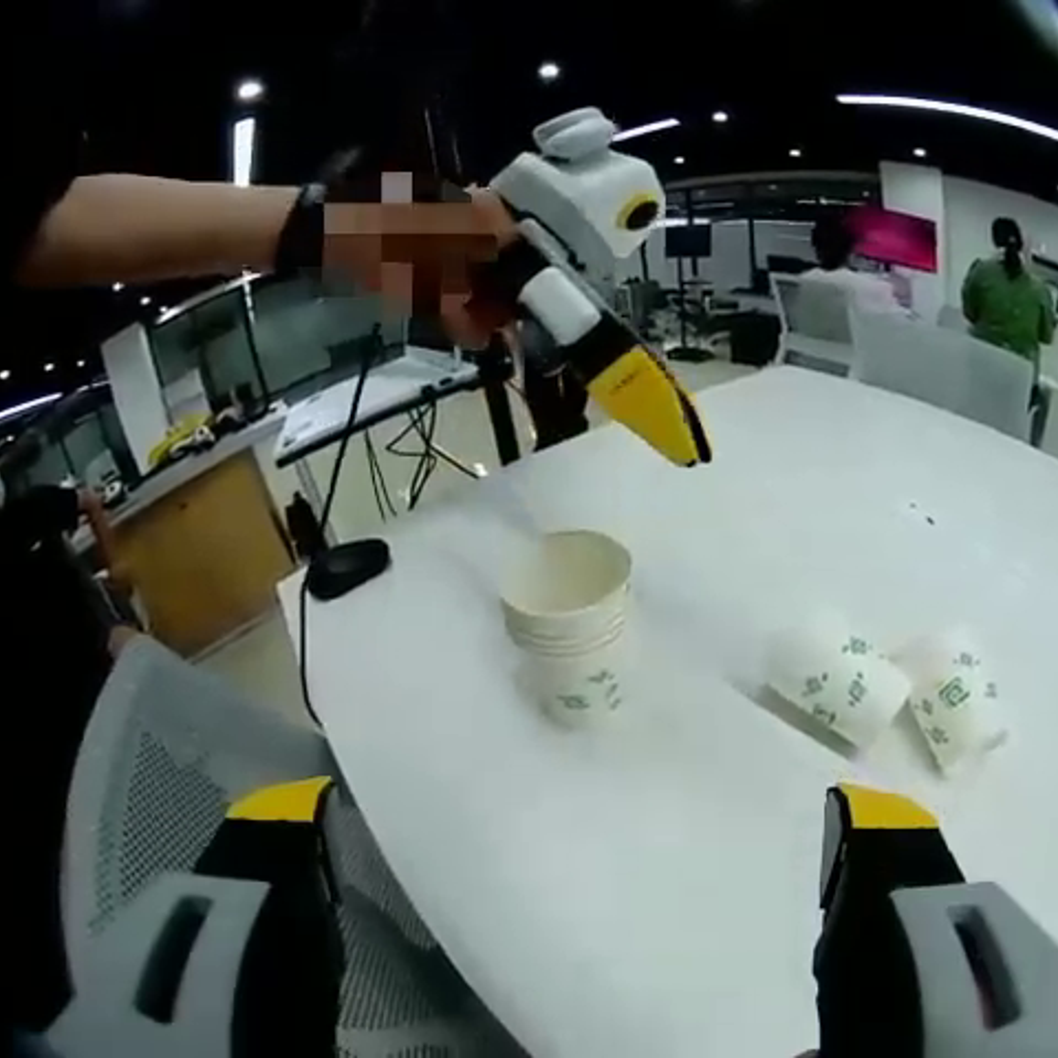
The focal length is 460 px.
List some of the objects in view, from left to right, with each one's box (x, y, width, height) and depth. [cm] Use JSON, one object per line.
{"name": "wooden cabinet", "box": [117, 450, 176, 207], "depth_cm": 137.5}
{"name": "black computer mouse", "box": [304, 538, 86, 64], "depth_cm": 43.9}
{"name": "white paper cup", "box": [500, 531, 133, 121], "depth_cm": 25.9}
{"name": "white paper cup", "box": [522, 633, 106, 94], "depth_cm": 25.7}
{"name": "white paper cup", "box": [769, 615, 141, 134], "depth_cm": 23.3}
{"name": "white office chair", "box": [771, 276, 84, 99], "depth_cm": 147.7}
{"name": "pink screen monitor", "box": [846, 205, 91, 66], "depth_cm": 169.0}
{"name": "white paper cup", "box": [895, 628, 112, 143], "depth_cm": 19.8}

